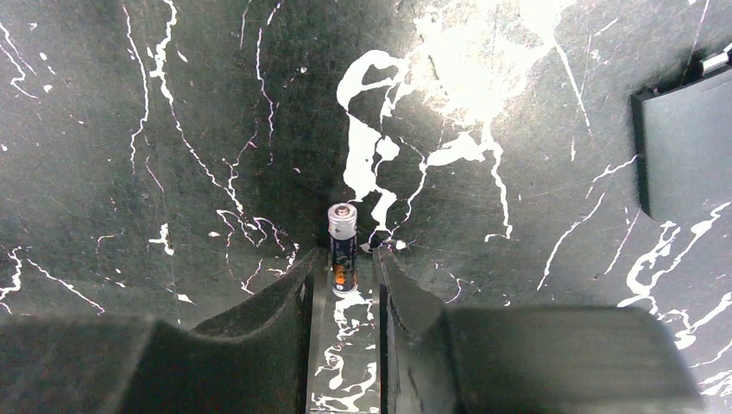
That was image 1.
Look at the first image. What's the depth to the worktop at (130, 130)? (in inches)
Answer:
5 inches
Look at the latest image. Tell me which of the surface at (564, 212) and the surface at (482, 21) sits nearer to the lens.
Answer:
The surface at (482, 21)
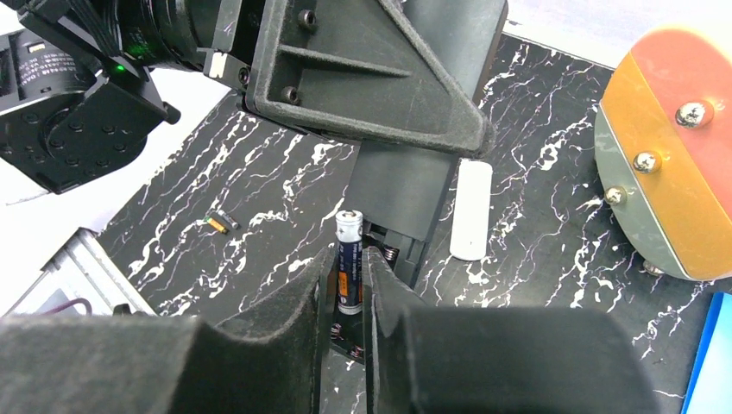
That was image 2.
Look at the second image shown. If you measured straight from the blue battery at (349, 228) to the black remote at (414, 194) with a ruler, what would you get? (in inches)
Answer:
1 inch
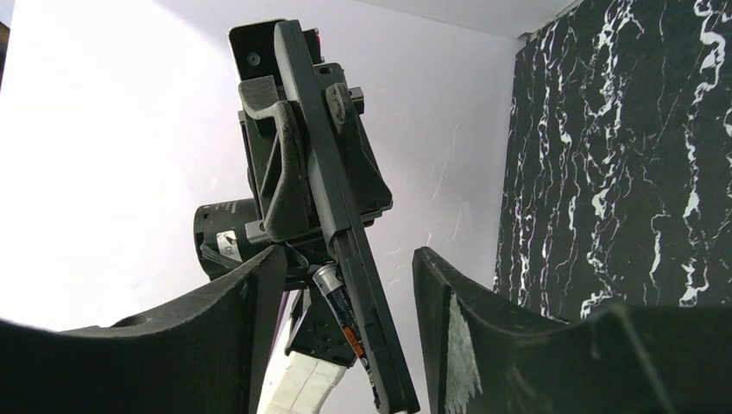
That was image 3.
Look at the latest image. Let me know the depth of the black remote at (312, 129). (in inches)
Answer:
5 inches
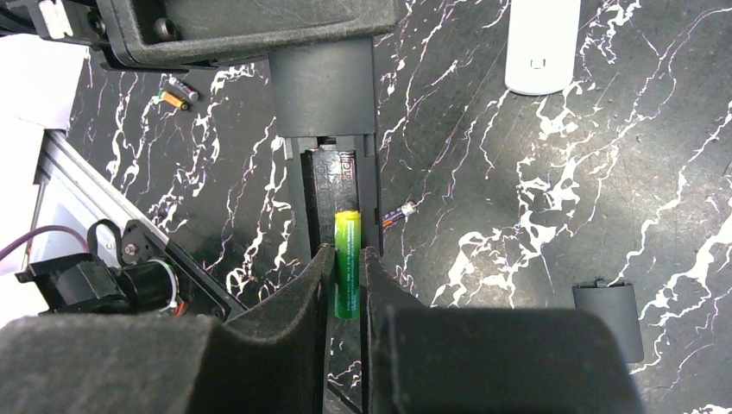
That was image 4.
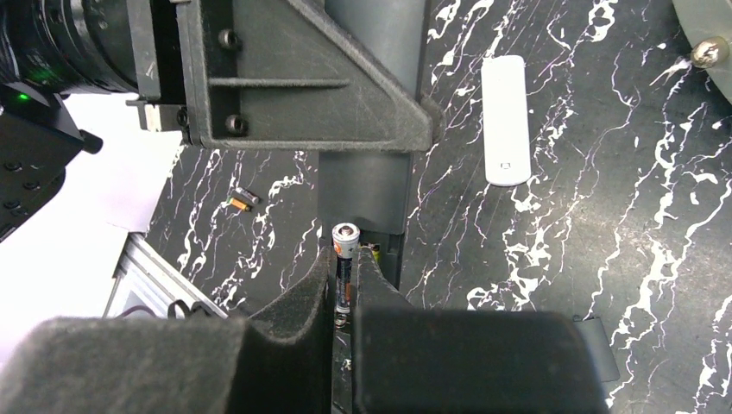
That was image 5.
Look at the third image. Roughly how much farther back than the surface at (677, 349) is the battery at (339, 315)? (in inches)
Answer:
4 inches
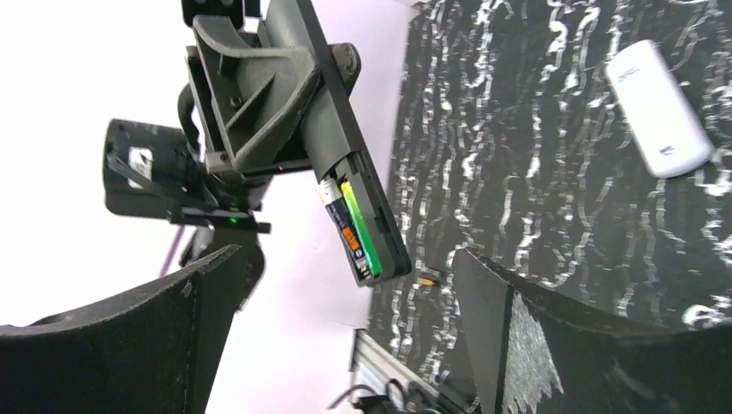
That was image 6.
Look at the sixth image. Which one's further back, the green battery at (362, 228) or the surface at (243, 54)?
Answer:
The surface at (243, 54)
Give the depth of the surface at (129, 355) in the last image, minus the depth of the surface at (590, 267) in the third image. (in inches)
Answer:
-18 inches
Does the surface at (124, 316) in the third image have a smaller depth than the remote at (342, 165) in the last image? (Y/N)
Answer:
N
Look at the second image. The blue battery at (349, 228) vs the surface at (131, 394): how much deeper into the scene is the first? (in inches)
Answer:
4 inches
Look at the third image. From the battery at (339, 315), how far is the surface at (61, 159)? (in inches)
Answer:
29 inches
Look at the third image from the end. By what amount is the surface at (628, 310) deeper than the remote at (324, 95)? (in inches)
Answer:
5 inches
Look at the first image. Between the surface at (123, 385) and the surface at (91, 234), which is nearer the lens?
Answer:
The surface at (123, 385)
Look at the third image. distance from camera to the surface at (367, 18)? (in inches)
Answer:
30 inches
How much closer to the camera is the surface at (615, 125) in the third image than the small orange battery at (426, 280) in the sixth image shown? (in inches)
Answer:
5 inches
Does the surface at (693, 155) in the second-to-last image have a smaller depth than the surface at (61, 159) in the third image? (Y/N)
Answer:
Y
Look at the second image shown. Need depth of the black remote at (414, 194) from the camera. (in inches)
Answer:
5 inches
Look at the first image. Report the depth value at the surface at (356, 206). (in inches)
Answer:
5 inches
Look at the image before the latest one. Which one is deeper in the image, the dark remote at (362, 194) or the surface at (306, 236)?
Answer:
The surface at (306, 236)
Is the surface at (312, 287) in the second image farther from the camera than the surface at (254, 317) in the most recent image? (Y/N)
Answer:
N
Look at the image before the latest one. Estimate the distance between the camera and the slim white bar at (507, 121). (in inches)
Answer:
16 inches
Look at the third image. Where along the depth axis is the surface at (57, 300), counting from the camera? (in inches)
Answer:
25 inches
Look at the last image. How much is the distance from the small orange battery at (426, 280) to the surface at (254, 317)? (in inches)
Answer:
14 inches
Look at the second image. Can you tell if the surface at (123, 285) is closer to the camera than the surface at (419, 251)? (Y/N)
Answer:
N
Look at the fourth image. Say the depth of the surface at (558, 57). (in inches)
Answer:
10 inches
